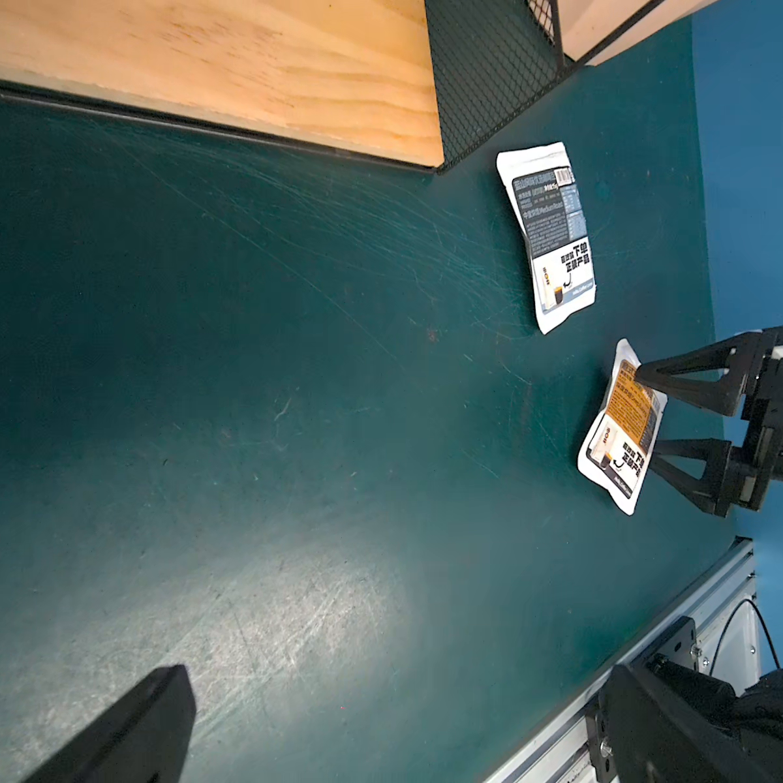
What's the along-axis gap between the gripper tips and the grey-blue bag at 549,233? 289 mm
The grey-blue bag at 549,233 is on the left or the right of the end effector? Right
